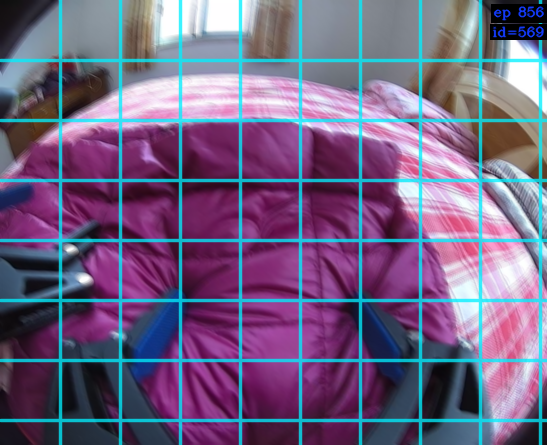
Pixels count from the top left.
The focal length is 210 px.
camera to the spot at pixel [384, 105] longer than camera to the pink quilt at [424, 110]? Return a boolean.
true
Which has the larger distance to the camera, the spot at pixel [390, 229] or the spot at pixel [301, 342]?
the spot at pixel [390, 229]
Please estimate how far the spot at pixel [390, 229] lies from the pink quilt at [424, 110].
87.7 centimeters
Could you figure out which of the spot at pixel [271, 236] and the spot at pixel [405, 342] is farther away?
the spot at pixel [271, 236]
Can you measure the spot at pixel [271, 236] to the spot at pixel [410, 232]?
9.9 centimeters
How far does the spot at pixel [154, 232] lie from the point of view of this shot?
11.7 centimeters
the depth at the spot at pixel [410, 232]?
12.3 centimeters
